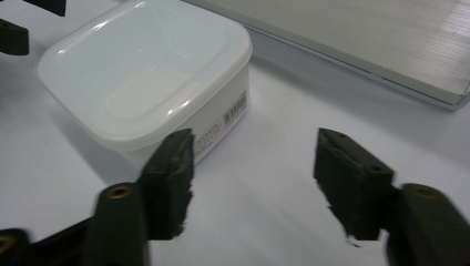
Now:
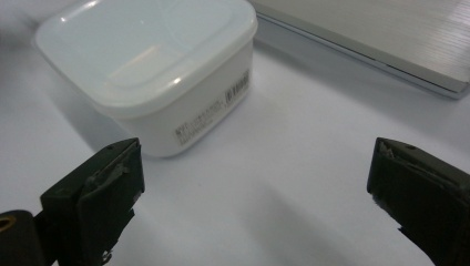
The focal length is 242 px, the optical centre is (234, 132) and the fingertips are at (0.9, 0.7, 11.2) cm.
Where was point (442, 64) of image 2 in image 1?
[436, 77]
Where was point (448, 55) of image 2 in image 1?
[442, 67]
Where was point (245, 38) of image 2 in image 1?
[241, 62]
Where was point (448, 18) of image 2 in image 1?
[441, 28]
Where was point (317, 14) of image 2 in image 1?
[312, 28]
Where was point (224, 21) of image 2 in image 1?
[220, 46]
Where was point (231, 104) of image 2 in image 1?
[229, 125]
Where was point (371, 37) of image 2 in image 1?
[366, 50]
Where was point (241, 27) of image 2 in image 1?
[236, 51]
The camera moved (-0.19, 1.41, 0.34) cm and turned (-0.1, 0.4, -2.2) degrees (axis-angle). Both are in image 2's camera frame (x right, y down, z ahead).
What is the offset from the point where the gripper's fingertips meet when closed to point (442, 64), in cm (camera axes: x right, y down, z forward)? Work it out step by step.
In image 1: (436, 77)
Lens distortion: small
Corrected for the turn = (436, 77) rotated by (0.1, -0.4, 2.2) degrees = (435, 85)
Disparity in y = 85 − 64 = 21 px
Pixels from centre = 85 − 132 = -47 px
Depth = (focal length × move down − pixels from centre × move ahead) ÷ disparity = (242 × 1.41 − (-47) × 0.34) ÷ 21 = (341.22 − (-15.98)) ÷ 21 = 357.2 ÷ 21 = 17.0 cm
Right of the camera ≈ 14.8 cm
Down from the camera ≈ -4.8 cm
Offset = (right, down, depth) − fingertips = (14.8, -4.8, 17.0) − (0.9, 0.7, 11.2) = (13.9, -5.5, 5.8) cm
Between the fingers? no
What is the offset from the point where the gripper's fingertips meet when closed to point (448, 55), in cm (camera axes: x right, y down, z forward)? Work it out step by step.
In image 1: (442, 67)
Lens distortion: small
Corrected for the turn = (442, 67) rotated by (0.1, -0.4, 2.2) degrees = (442, 75)
Disparity in y = 75 − 55 = 20 px
Pixels from centre = 75 − 132 = -57 px
Depth = (focal length × move down − pixels from centre × move ahead) ÷ disparity = (242 × 1.41 − (-57) × 0.34) ÷ 20 = (341.22 − (-19.38)) ÷ 20 = 360.6 ÷ 20 = 18.0 cm
Right of the camera ≈ 16.1 cm
Down from the camera ≈ -5.8 cm
Offset = (right, down, depth) − fingertips = (16.1, -5.8, 18.0) − (0.9, 0.7, 11.2) = (15.2, -6.5, 6.8) cm
Between the fingers? no
